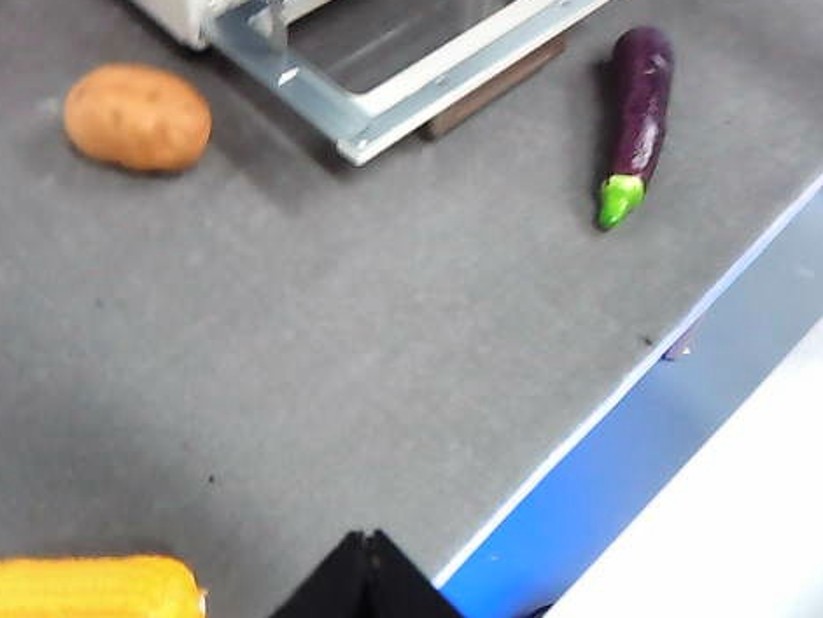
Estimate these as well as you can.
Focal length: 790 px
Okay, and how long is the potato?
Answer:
~0.090 metres
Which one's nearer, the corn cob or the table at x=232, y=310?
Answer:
the corn cob
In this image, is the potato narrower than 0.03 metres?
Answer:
no
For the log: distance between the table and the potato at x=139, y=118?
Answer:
~0.129 metres
